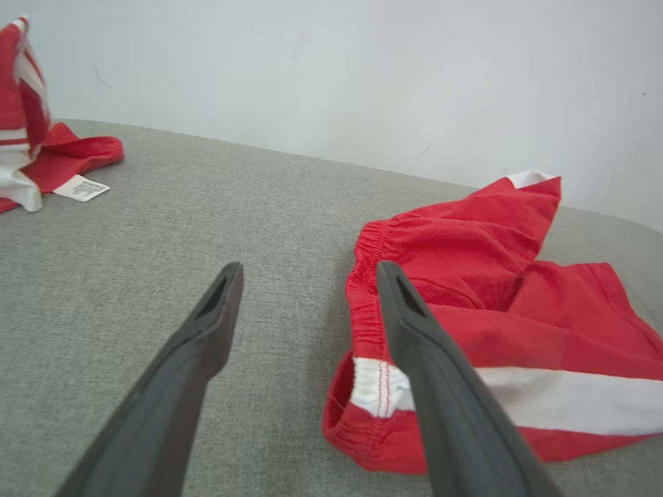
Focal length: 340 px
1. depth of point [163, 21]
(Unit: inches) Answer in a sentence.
The z-distance from the camera to point [163, 21] is 17.8in.
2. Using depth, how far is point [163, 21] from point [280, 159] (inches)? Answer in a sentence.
The distance from point [163, 21] to point [280, 159] is 11.7in.
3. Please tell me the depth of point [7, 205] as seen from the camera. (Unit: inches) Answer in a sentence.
Looking through the camera, point [7, 205] is about 8.1in away.
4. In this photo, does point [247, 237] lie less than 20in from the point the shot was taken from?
Yes.
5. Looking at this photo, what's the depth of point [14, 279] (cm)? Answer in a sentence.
The distance from the camera to point [14, 279] is 17.0cm.
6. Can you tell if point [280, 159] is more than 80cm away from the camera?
No.
